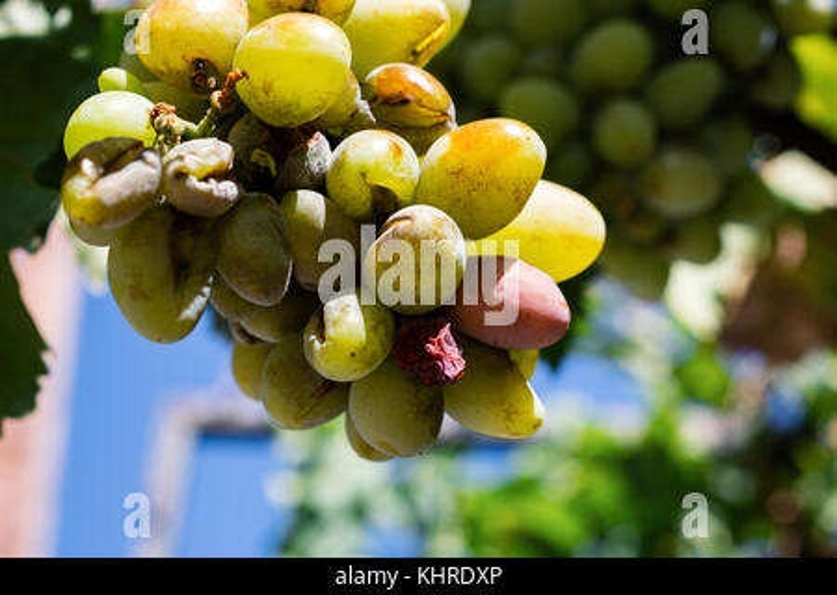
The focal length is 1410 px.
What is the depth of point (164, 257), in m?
0.260
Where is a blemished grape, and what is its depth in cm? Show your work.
Position in the image: (162, 274)
Edge pixels: (162, 207), (162, 343)
Size in the image = 343 - 207 = 136 px
True size ~ 2.5 cm
Distance from the camera = focal length * true size / size in the image = 1410 * 2.5 / 136 = 25.9 cm
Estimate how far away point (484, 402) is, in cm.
27.9
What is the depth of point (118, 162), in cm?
25.1
